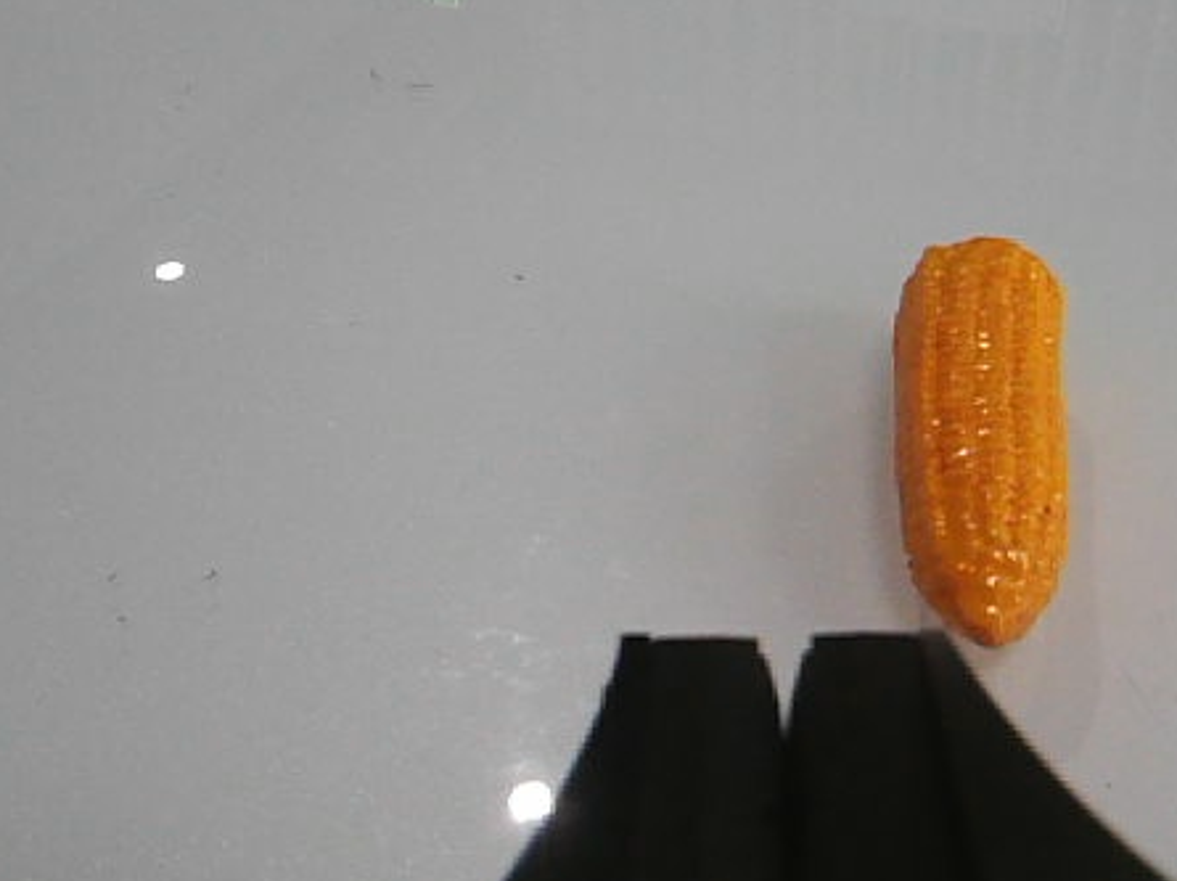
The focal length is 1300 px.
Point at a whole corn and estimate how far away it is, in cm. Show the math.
Position in the image: (985, 437)
Edges: (895, 441), (1067, 441)
Size in pixels = 1067 − 895 = 172 px
Actual size ≈ 4.1 cm
Distance = focal length × actual size ÷ size in pixels = 1300 × 4.1 ÷ 172 = 31.0 cm
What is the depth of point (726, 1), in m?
0.630
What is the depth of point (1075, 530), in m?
0.341
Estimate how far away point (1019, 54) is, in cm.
59.0
